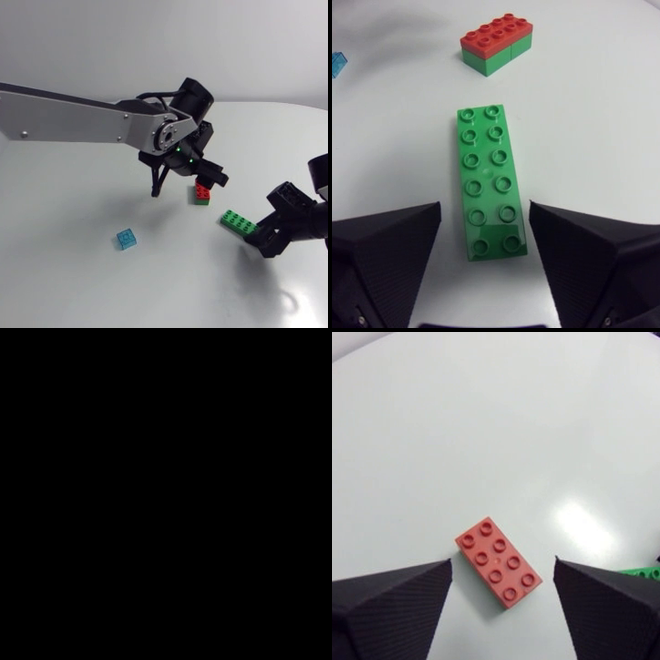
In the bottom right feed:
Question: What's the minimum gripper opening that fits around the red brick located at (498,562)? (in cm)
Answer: about 3.2 cm

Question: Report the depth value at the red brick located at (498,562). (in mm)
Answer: about 172 mm

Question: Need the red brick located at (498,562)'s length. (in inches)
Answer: about 2.5 in

